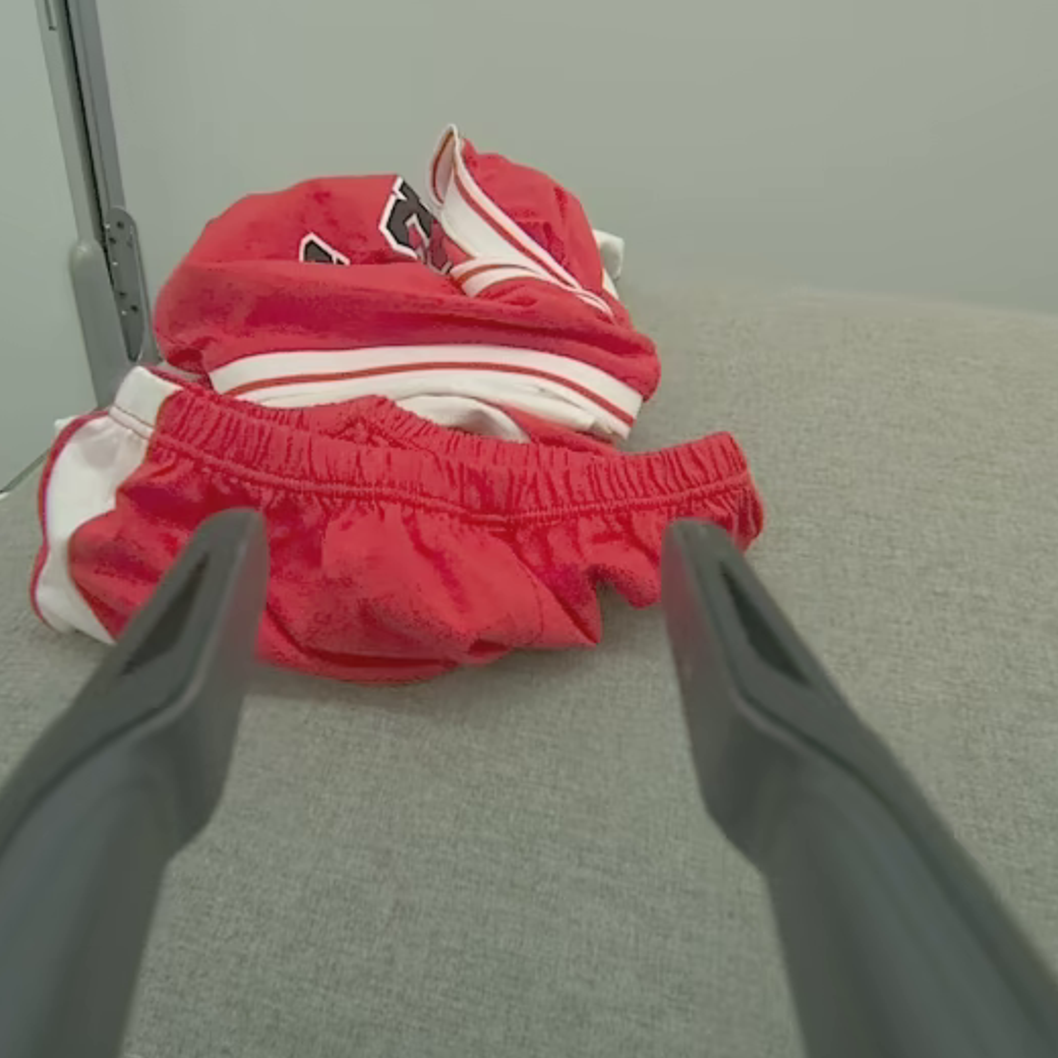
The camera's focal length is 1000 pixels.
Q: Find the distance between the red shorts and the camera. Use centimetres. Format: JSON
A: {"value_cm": 26.2}
